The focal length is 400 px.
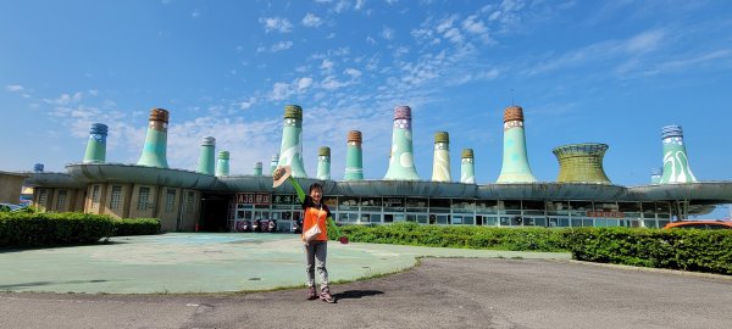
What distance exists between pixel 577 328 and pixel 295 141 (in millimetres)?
31423

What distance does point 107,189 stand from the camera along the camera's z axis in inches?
1091

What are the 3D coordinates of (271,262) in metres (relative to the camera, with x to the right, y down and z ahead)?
(-2.47, 2.57, 10.56)

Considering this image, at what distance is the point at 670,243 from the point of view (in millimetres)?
10625

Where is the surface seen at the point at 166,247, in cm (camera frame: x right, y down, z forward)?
(-726, 304, 1471)

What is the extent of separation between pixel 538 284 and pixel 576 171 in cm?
2923

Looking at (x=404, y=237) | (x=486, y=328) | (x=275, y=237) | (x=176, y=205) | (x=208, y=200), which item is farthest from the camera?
(x=208, y=200)

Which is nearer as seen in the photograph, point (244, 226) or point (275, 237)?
point (275, 237)

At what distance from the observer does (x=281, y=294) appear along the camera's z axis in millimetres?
6086

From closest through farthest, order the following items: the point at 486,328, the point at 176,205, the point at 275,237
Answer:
the point at 486,328, the point at 275,237, the point at 176,205

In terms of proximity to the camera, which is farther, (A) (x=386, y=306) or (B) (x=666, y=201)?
(B) (x=666, y=201)

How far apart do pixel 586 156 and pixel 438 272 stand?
29368 millimetres

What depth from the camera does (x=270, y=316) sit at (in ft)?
15.8

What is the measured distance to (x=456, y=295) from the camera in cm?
634

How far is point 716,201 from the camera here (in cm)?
3002

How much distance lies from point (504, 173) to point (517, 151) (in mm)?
2151

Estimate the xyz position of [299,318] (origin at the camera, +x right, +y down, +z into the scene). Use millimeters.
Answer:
(-780, 1810, 4738)

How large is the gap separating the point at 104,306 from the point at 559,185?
1146 inches

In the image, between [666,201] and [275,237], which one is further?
[666,201]

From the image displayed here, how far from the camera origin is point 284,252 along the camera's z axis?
13.8 metres

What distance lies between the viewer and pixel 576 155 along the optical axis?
1329 inches

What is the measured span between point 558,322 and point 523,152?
30299mm

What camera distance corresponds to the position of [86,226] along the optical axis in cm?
1555
